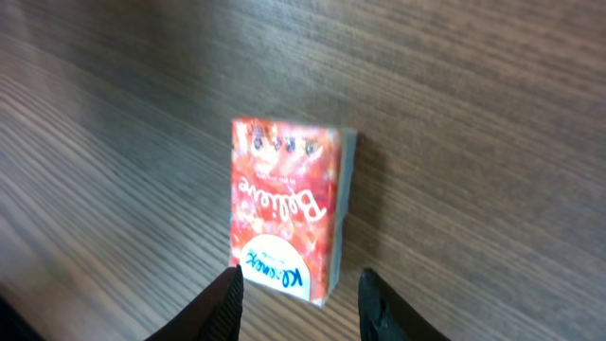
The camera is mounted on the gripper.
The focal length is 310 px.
Does the small red plastic packet located at [291, 156] lie closer than 3 cm to the tips of the claw?
no
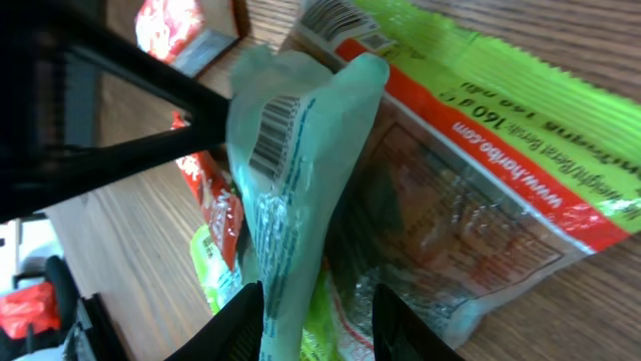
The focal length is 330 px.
Does the red-orange plastic packet located at [207, 179] lie closer than 4 cm to the tips of the claw?
no
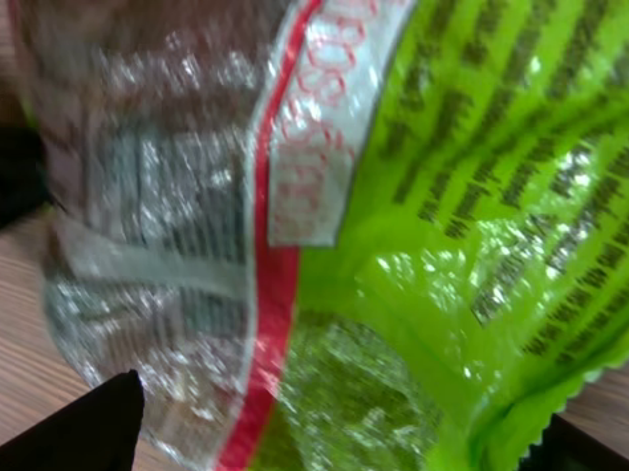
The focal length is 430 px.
Does the pale green packet located at [531, 258] lie closer than 10 cm to the tips of the claw?
yes
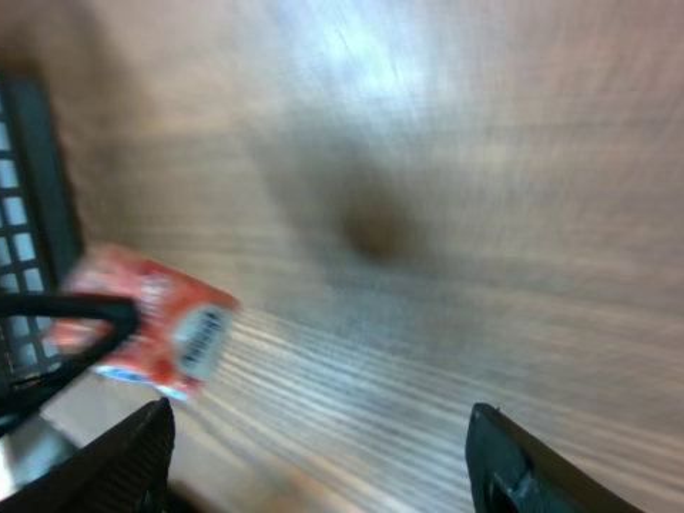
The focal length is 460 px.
Does the small red plastic packet located at [167, 358] lie closer than 5.6 cm to the tips of the claw?
no
